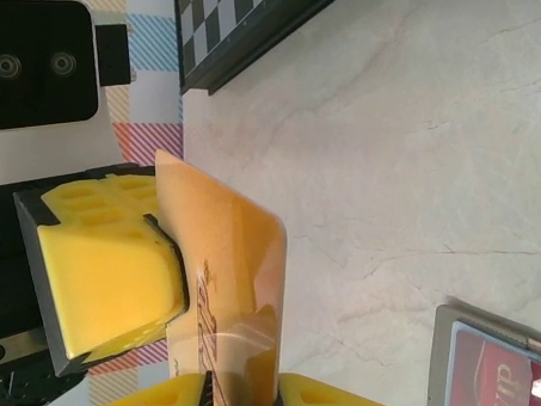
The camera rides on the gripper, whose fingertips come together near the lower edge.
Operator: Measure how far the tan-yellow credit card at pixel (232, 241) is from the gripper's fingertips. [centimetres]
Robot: 3.3 centimetres.
